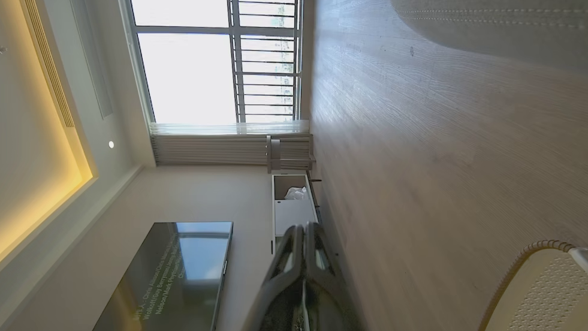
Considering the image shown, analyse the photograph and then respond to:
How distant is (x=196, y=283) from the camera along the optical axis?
6.522 ft

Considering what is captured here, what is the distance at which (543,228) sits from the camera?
0.508 m

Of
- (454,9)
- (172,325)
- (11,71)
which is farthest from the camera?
(11,71)

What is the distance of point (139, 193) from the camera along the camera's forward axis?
3188 mm

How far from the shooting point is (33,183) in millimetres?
2510

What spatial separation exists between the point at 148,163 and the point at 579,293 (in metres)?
3.970

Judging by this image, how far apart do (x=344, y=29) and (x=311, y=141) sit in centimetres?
161.4

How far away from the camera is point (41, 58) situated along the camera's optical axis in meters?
2.480

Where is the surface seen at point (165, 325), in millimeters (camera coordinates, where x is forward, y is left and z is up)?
(1717, 761, -952)

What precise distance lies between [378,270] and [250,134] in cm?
250.3

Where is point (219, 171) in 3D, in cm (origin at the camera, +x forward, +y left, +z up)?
(358.2, 89.2, -8.1)

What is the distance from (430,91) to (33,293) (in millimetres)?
2765

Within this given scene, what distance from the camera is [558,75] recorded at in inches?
19.31

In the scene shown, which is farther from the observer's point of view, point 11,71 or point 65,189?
point 65,189

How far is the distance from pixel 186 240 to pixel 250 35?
229.0 centimetres

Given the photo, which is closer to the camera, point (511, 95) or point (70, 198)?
point (511, 95)

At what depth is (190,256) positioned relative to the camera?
2.228 metres

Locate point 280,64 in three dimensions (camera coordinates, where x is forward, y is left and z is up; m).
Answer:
(3.552, 0.151, 1.172)

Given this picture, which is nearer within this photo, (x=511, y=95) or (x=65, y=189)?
(x=511, y=95)

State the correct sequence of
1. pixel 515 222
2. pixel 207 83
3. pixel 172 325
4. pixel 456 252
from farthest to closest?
pixel 207 83
pixel 172 325
pixel 456 252
pixel 515 222

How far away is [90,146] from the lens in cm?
296.8

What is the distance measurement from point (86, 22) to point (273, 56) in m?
1.828

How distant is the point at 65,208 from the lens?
2.596 meters
